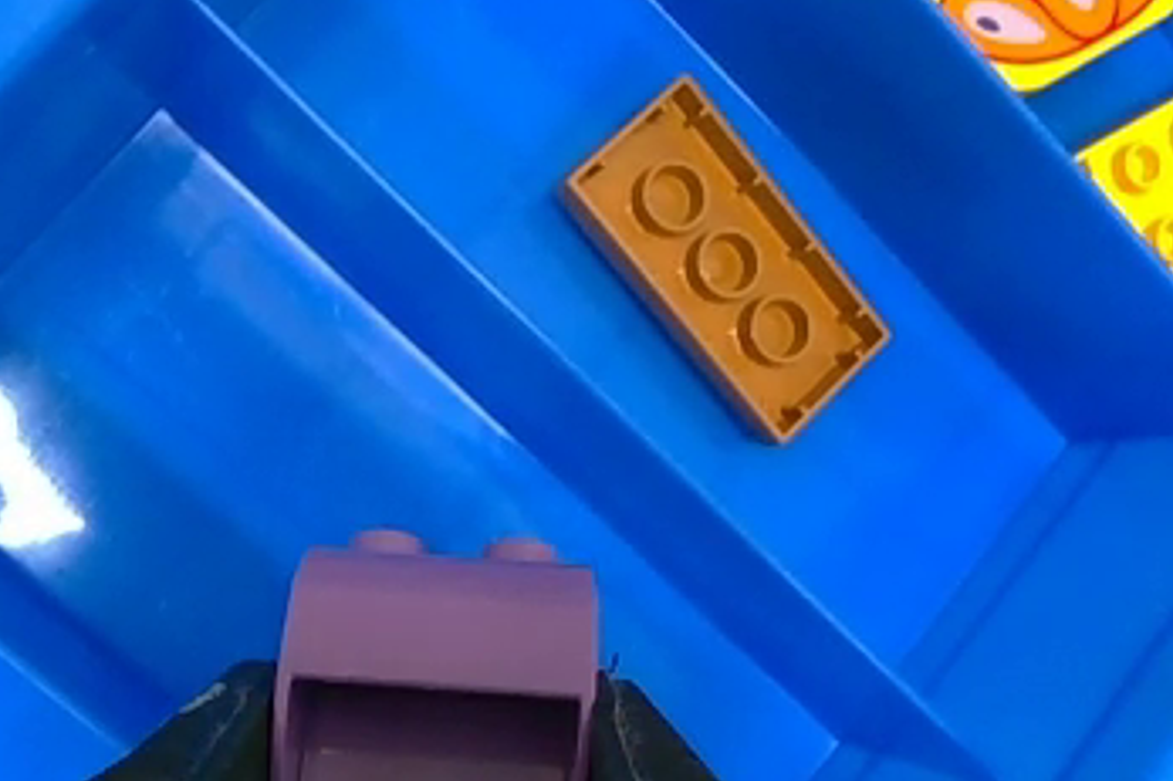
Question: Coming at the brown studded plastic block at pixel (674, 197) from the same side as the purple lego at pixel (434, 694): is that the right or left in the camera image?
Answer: left

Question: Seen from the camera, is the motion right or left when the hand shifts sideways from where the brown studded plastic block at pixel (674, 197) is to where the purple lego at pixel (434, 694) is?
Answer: left

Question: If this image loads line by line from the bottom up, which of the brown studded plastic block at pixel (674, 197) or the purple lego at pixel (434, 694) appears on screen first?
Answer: the purple lego

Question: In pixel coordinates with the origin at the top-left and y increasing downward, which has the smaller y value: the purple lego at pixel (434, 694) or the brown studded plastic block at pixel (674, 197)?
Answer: the brown studded plastic block

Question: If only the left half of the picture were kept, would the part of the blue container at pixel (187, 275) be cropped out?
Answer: no

